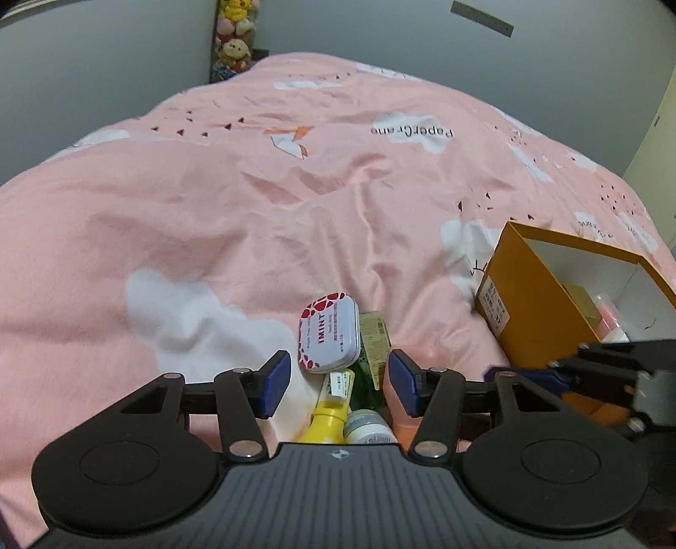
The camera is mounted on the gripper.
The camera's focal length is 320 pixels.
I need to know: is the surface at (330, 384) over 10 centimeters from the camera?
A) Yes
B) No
A
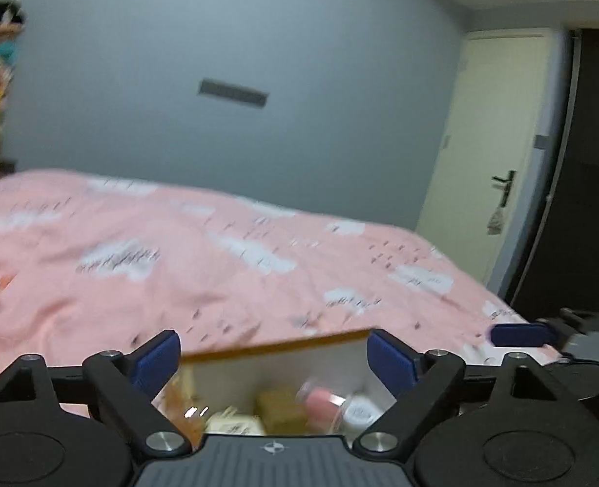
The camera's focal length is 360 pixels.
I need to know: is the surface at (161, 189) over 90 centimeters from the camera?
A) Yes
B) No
A
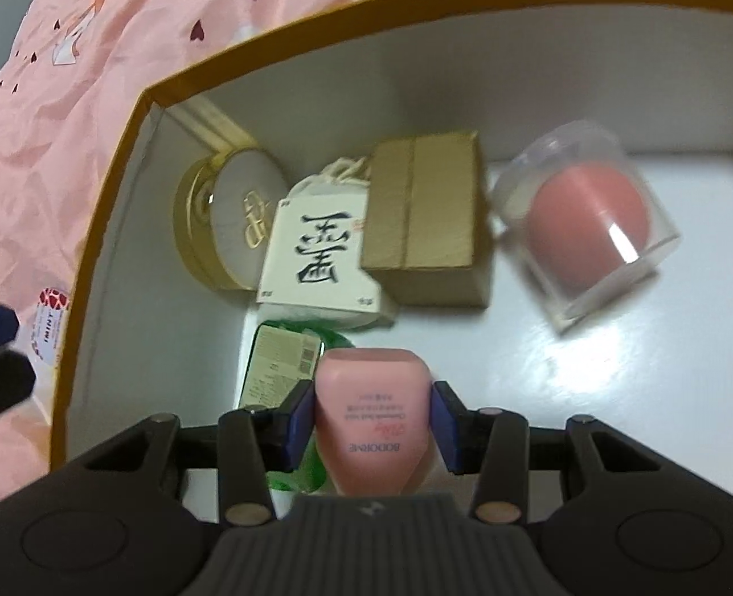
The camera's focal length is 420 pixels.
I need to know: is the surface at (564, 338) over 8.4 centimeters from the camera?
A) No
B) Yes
B
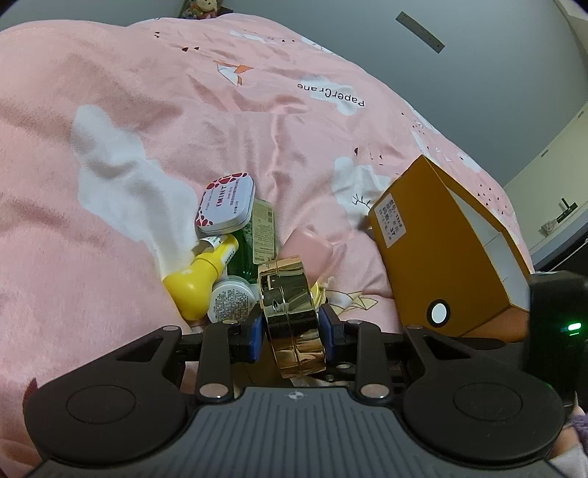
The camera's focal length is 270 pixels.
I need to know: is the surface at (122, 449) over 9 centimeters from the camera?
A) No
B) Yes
A
